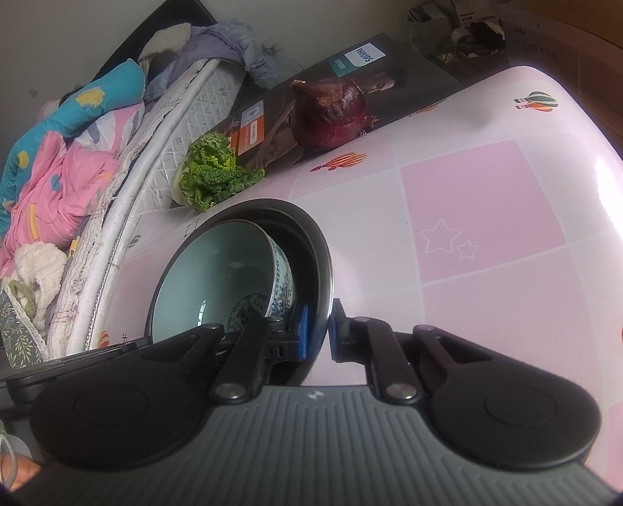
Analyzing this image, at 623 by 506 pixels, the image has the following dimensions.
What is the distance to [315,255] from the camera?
143 millimetres

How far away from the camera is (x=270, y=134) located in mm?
479

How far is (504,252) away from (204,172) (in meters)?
0.361

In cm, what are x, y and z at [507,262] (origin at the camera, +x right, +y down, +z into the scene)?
(11.3, 1.4, 14.5)

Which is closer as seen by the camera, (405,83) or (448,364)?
(448,364)

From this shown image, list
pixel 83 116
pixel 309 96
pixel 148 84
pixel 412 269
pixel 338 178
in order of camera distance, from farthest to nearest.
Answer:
pixel 148 84 → pixel 83 116 → pixel 309 96 → pixel 338 178 → pixel 412 269

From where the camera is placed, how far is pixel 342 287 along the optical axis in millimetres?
194

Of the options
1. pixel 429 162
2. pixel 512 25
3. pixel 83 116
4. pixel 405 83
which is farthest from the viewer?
pixel 83 116

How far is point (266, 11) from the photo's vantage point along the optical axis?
1130 millimetres

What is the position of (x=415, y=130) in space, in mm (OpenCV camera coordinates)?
(91, -99, 244)

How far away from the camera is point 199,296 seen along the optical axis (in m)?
0.187

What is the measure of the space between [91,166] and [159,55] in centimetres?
86.1

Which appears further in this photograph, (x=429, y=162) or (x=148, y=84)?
(x=148, y=84)

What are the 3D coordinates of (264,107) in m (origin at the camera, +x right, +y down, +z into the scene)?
(-0.107, -0.272, 0.558)

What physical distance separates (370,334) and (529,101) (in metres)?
0.261

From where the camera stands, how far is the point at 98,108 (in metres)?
0.704

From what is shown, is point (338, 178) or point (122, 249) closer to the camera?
point (338, 178)

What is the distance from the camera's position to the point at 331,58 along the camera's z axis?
54.0cm

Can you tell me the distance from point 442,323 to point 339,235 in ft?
0.332

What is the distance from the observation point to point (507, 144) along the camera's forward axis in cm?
18.2

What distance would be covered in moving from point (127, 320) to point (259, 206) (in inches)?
11.14

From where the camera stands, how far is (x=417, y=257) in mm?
178

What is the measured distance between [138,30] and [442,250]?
1.817 meters
